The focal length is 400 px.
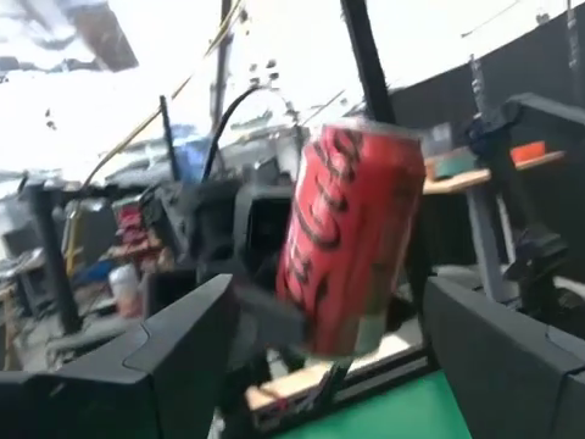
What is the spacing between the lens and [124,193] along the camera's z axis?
1.142 m

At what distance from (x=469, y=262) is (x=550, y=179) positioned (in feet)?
3.988

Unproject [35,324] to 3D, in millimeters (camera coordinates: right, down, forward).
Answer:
(-3137, 1289, 4788)

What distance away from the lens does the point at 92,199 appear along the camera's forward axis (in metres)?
1.067

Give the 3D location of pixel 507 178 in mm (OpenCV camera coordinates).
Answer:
(395, -75, 720)

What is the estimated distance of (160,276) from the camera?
0.236 m

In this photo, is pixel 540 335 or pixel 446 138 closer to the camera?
pixel 540 335

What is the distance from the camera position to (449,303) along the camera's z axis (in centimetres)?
9.1

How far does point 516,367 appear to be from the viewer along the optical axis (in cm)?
6.9

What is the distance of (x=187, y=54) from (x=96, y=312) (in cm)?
323.2

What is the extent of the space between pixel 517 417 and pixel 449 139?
2997 mm

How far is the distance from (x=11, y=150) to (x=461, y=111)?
403.6 centimetres

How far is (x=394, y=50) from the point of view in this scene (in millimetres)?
3299

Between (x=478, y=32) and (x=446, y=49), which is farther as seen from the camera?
(x=446, y=49)

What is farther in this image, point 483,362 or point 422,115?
point 422,115

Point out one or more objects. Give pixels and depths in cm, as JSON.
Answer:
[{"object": "can", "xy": [346, 238], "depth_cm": 18.0}]

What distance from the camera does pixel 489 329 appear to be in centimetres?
7.6

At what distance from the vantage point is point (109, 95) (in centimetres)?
376.9
